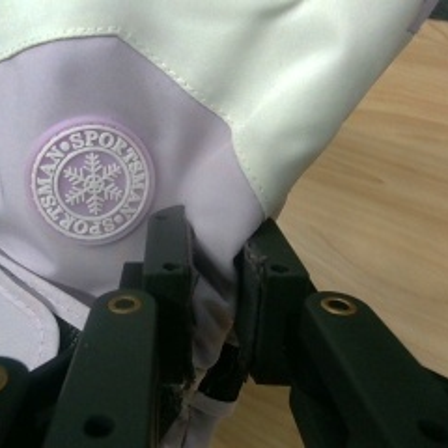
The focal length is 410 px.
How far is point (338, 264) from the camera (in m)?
0.27
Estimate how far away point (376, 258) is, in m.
0.26
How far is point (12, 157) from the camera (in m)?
0.09
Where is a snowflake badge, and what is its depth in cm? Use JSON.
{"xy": [92, 183], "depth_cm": 9.0}
